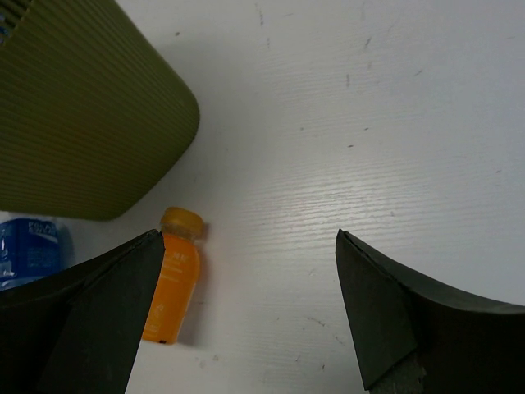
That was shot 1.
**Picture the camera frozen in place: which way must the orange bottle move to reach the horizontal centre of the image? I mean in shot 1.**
right

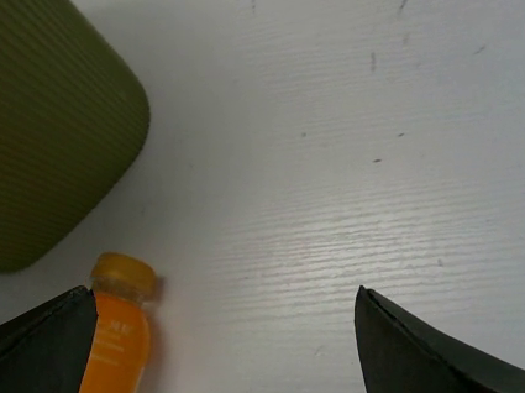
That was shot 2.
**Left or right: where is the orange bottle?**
left

